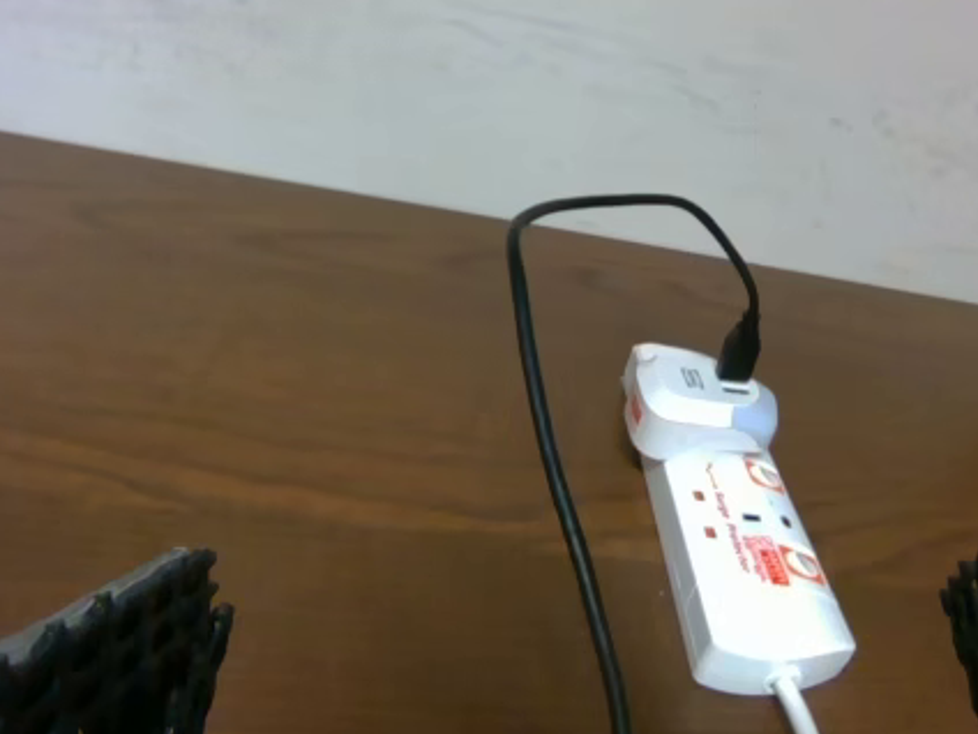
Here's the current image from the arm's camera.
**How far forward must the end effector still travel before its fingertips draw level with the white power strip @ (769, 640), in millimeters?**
about 139 mm

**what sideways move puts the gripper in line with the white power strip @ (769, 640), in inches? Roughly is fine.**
3 in to the right

